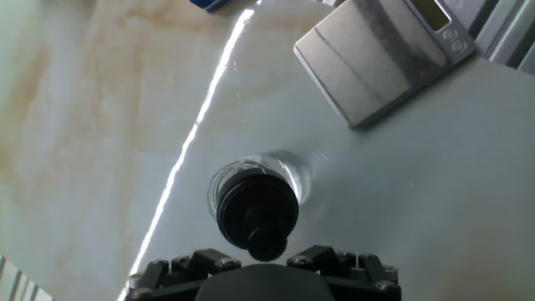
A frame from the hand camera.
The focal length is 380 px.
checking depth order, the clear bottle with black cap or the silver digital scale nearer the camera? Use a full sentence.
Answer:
Between the clear bottle with black cap and the silver digital scale, the lens is nearest to the clear bottle with black cap.
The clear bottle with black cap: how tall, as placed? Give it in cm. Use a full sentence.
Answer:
As it sits, the clear bottle with black cap is 17.0 cm tall.
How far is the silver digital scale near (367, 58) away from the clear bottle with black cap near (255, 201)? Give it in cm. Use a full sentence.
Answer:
The distance separating the silver digital scale near (367, 58) and the clear bottle with black cap near (255, 201) is roughly 16.9 cm.
